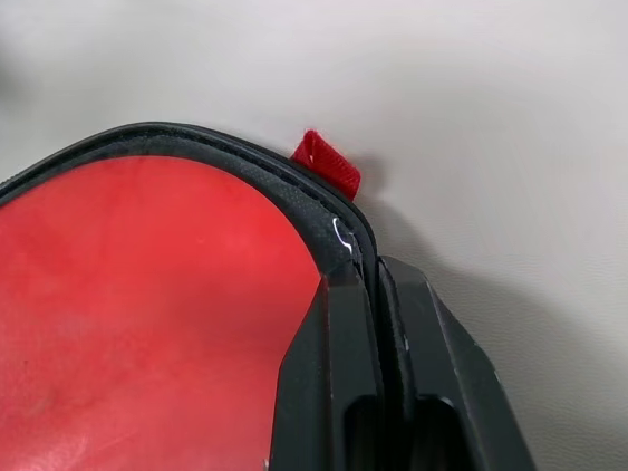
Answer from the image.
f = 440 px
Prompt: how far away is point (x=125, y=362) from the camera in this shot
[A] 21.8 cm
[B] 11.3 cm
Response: B

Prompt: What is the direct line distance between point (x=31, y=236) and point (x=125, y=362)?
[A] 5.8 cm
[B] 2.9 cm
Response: A

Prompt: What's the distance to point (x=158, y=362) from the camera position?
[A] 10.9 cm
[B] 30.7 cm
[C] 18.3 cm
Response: A

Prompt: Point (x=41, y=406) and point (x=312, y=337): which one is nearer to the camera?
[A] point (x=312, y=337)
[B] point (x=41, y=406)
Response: A

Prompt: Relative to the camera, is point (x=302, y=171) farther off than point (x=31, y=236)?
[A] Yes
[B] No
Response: B

